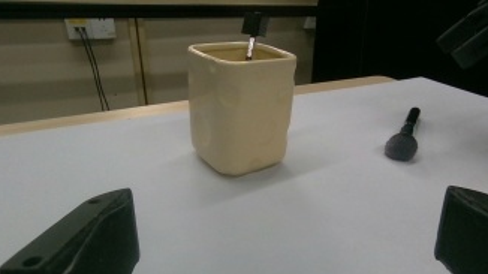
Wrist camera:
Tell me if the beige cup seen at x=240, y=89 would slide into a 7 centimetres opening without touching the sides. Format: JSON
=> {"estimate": false}
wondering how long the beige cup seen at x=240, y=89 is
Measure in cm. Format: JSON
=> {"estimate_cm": 13.5}
